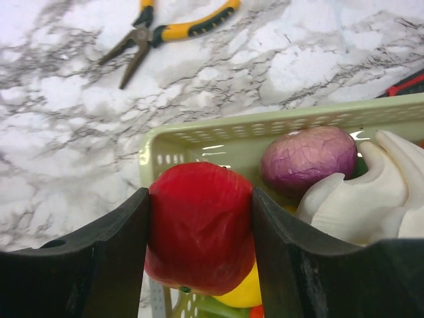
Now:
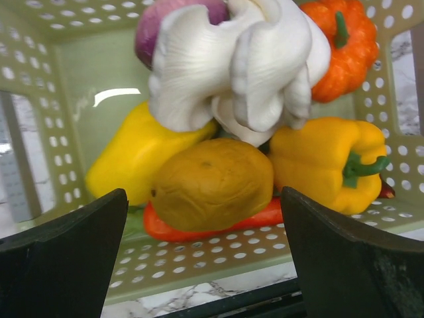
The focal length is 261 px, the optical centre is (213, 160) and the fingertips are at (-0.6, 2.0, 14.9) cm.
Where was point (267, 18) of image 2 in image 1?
[408, 188]
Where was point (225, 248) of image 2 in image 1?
out of view
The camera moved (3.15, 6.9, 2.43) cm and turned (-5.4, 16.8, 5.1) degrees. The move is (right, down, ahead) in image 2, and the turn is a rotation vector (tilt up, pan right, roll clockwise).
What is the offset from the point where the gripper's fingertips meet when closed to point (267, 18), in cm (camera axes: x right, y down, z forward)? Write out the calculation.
Match in image 1: (408, 188)
Lens distortion: small
With the camera's turn undone = (408, 188) rotated by (5.4, -16.8, -5.1) degrees = (308, 149)
Disparity in y = 149 - 18 = 131 px
Pixels from centre = 149 - 160 = -11 px
Depth = (focal length × move down - pixels from centre × move ahead) / disparity = (261 × 6.9 - (-11) × 2.43) / 131 = (1800.9 - (-26.73)) / 131 = 1827.63 / 131 = 14.0 cm
Right of the camera = (x - centre x) × depth / focal length = (267 - 213) × 14.0 / 261 = 2.9 cm
Down from the camera = (y - centre y) × depth / focal length = (18 - 160) × 14.0 / 261 = -7.6 cm
From the fingertips = (right, down, depth) - fingertips = (2.9, -7.6, 14.0) - (-0.6, 2.0, 14.9) = (3.5, -9.6, -0.9) cm
If I closed now, would that point be between the fingertips? no
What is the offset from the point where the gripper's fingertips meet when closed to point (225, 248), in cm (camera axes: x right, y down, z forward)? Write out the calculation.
Match in image 1: out of view, so can't triangulate
Estimated depth ≈ 20.2 cm
Right of the camera = (x - centre x) × depth / focal length = (225 - 213) × 20.2 / 261 = 0.9 cm
Down from the camera = (y - centre y) × depth / focal length = (248 - 160) × 20.2 / 261 = 6.8 cm
From the fingertips = (right, down, depth) - fingertips = (0.9, 6.8, 20.2) - (-0.6, 2.0, 14.9) = (1.5, 4.8, 5.3) cm
If I closed now, would that point be between the fingertips? no
